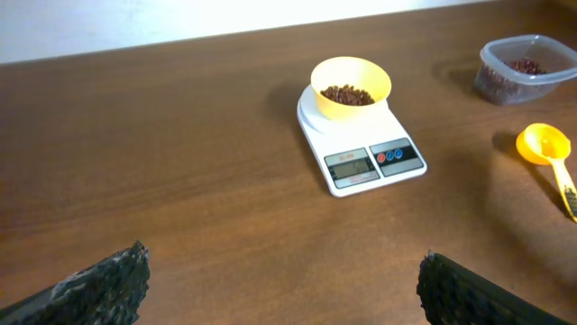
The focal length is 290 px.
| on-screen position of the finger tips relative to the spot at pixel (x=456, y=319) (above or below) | above |
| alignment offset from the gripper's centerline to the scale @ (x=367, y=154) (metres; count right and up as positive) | [0.12, -0.11] |
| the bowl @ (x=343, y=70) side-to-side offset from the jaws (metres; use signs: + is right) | 0.09 |
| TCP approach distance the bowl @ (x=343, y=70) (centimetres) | 43 |
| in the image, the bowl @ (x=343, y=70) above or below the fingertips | above |
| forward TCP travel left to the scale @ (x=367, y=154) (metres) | 0.32 |
